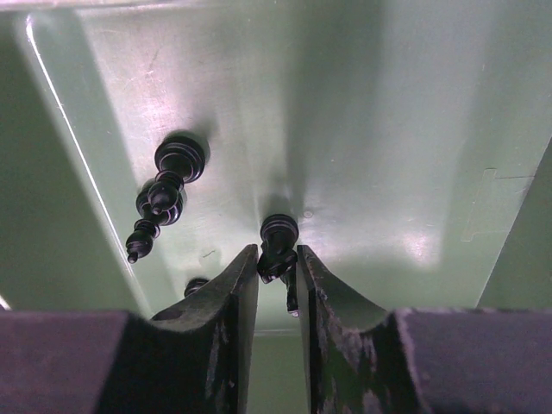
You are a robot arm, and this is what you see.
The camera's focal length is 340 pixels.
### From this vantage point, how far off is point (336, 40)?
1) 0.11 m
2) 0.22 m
1) 0.11 m

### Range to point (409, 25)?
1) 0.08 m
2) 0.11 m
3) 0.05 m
2) 0.11 m

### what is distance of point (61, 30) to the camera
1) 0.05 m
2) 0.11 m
2) 0.11 m

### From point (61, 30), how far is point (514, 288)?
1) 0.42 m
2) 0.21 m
2) 0.21 m

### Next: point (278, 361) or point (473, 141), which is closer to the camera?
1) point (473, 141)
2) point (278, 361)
1) point (473, 141)

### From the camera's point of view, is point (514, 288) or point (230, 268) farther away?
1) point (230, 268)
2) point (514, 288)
2) point (514, 288)

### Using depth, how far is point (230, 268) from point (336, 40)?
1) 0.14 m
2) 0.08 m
2) 0.08 m

